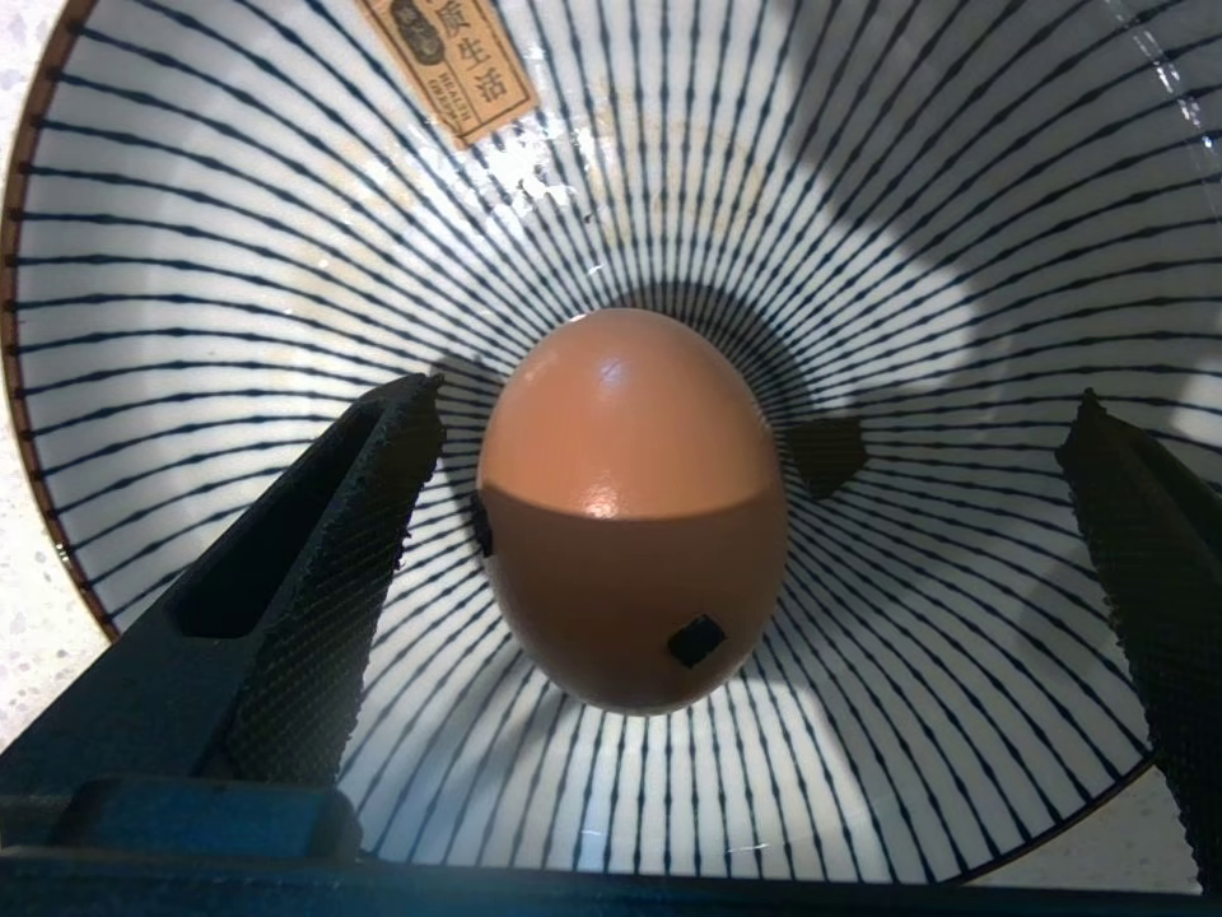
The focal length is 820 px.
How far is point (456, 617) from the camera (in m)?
0.154
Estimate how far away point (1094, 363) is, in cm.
12.9
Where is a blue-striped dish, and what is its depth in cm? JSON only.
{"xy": [979, 205], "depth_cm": 12.1}
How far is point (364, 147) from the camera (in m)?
0.120
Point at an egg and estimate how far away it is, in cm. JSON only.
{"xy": [628, 460], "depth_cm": 10.0}
